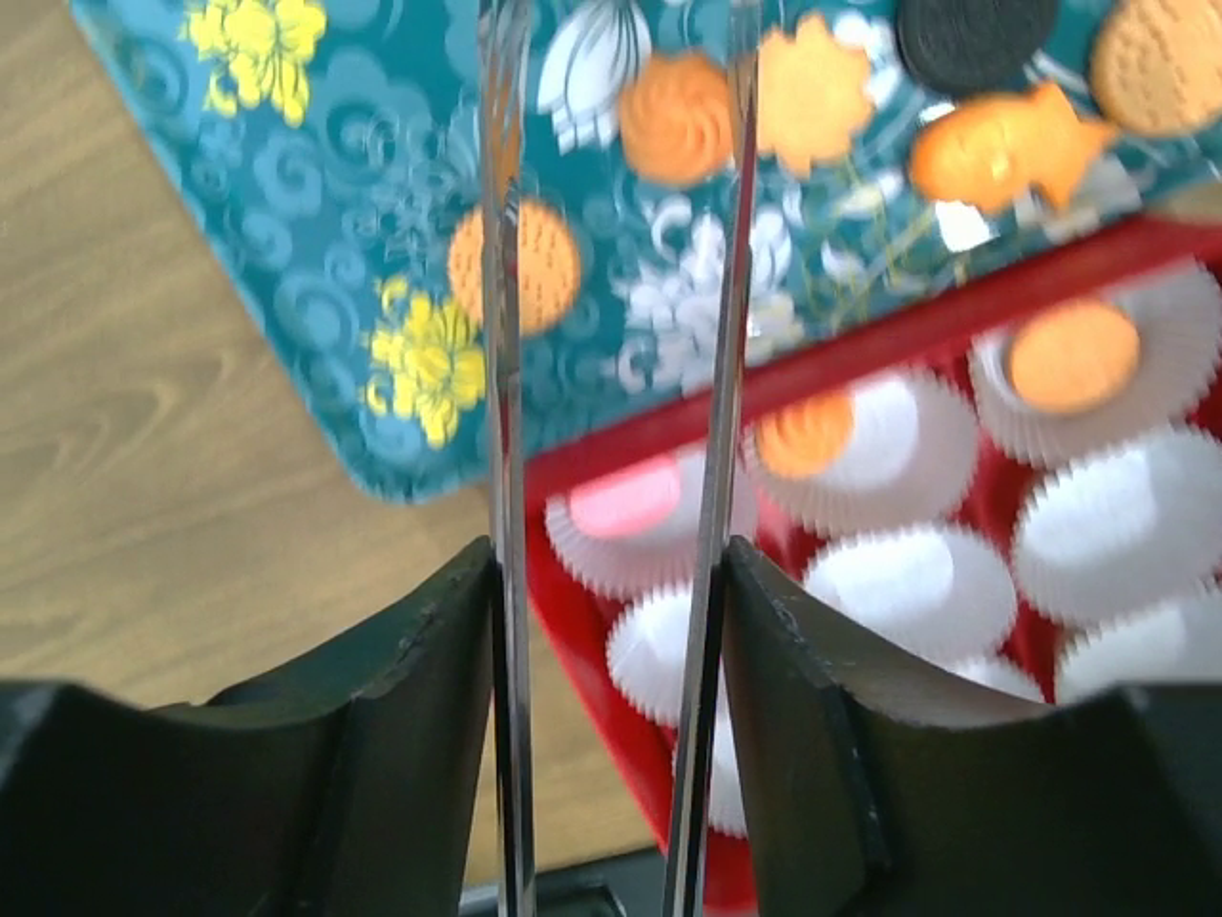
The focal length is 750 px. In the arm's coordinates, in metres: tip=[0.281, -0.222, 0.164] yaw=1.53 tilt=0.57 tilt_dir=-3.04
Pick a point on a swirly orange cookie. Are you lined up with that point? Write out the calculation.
Swirly orange cookie: at (676, 134)
Spot straight below the gripper: (646, 391)
Gap right in the picture ≈ 0.010 m
Gap up in the picture ≈ 0.089 m
Picture right, in the arm's axes = (cos(yaw), sin(yaw)) = (cos(1.53), sin(1.53)) = (0.041, 0.999)
Picture up, in the arm's axes = (-sin(yaw), cos(yaw)) = (-0.999, 0.041)
Move = gap right × picture right + gap up × picture up = 0.010 × (0.041, 0.999) + 0.089 × (-0.999, 0.041) = (-0.089, 0.014) m
New position = tip + move = (0.281, -0.222) + (-0.089, 0.014) = (0.192, -0.208) m
Length of the move = √((-0.089)² + 0.014²) = 0.090 m
Lined up (within 0.02 m)? 0.090 ≥ 0.02, so no
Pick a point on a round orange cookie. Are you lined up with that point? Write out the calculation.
Round orange cookie: at (1075, 354)
Spot straight below the gripper: (646, 391)
Gap right in the picture ≈ 0.152 m
Gap up in the picture ≈ 0.017 m
Picture right, in the arm's axes = (cos(yaw), sin(yaw)) = (cos(1.53), sin(1.53)) = (0.041, 0.999)
Picture up, in the arm's axes = (-sin(yaw), cos(yaw)) = (-0.999, 0.041)
Move = gap right × picture right + gap up × picture up = 0.152 × (0.041, 0.999) + 0.017 × (-0.999, 0.041) = (-0.011, 0.153) m
New position = tip + move = (0.281, -0.222) + (-0.011, 0.153) = (0.270, -0.069) m
Length of the move = √((-0.011)² + 0.153²) = 0.153 m
Lined up (within 0.02 m)? 0.153 ≥ 0.02, so no
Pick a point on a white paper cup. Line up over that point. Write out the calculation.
White paper cup: at (1117, 533)
Spot straight below the gripper: (646, 391)
Gap right in the picture ≈ 0.186 m
Gap up in the picture ≈ -0.056 m
Picture right, in the arm's axes = (cos(yaw), sin(yaw)) = (cos(1.53), sin(1.53)) = (0.041, 0.999)
Picture up, in the arm's axes = (-sin(yaw), cos(yaw)) = (-0.999, 0.041)
Move = gap right × picture right + gap up × picture up = 0.186 × (0.041, 0.999) + (-0.056) × (-0.999, 0.041) = (0.064, 0.184) m
New position = tip + move = (0.281, -0.222) + (0.064, 0.184) = (0.345, -0.038) m
Length of the move = √(0.064² + 0.184²) = 0.195 m
Lined up before the move (within 0.02 m)? 0.195 ≥ 0.02, so no
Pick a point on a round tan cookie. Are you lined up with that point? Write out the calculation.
Round tan cookie: at (1156, 62)
Spot straight below the gripper: (646, 391)
Gap right in the picture ≈ 0.157 m
Gap up in the picture ≈ 0.108 m
Picture right, in the arm's axes = (cos(yaw), sin(yaw)) = (cos(1.53), sin(1.53)) = (0.041, 0.999)
Picture up, in the arm's axes = (-sin(yaw), cos(yaw)) = (-0.999, 0.041)
Move = gap right × picture right + gap up × picture up = 0.157 × (0.041, 0.999) + 0.108 × (-0.999, 0.041) = (-0.101, 0.161) m
New position = tip + move = (0.281, -0.222) + (-0.101, 0.161) = (0.180, -0.061) m
Length of the move = √((-0.101)² + 0.161²) = 0.190 m
Lined up (within 0.02 m)? 0.190 ≥ 0.02, so no
